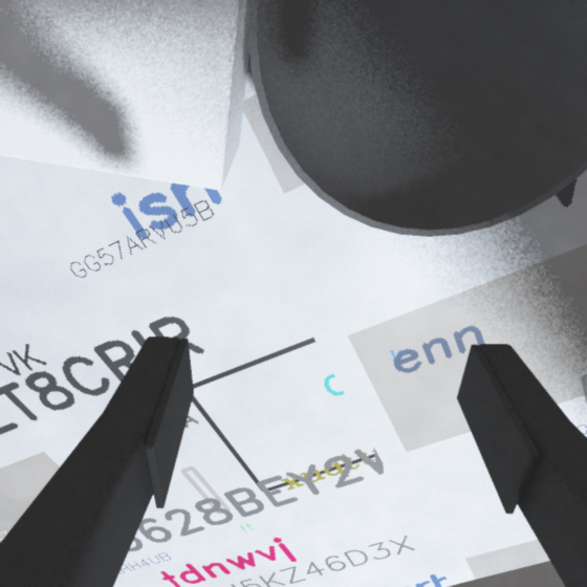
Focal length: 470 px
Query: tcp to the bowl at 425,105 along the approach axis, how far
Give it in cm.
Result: 14 centimetres.
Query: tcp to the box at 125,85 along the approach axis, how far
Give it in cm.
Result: 7 centimetres.
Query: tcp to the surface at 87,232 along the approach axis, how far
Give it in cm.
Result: 14 centimetres.
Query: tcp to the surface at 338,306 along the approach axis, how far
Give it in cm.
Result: 14 centimetres.
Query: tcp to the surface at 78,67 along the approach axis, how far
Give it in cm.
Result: 7 centimetres.
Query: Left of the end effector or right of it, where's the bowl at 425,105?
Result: Right.
